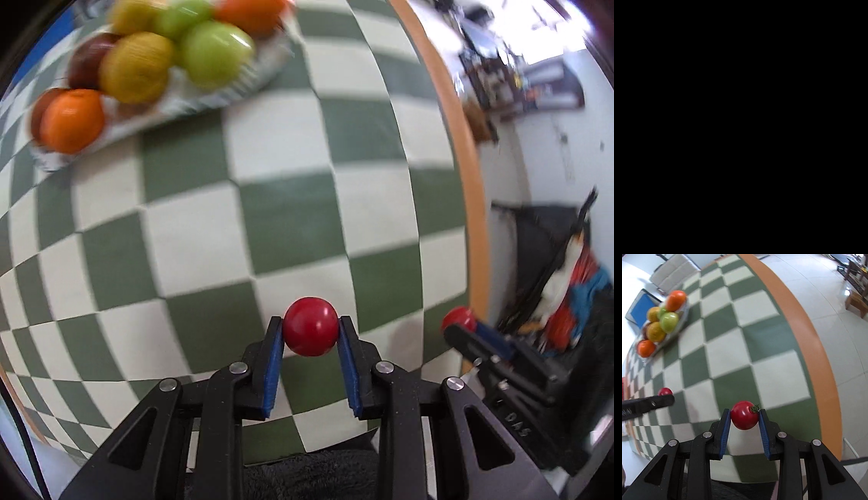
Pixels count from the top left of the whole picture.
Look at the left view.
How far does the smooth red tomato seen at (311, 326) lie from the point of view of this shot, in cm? The camera is 11.1 cm from the smooth red tomato seen at (311, 326).
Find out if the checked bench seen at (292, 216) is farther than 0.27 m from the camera no
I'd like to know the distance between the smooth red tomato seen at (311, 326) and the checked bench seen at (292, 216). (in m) It's about 0.111 m.
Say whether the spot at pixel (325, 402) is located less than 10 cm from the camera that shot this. no
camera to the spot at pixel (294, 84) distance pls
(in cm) I'd estimate 17.9 cm.
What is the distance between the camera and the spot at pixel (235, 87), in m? 0.140 m or so.
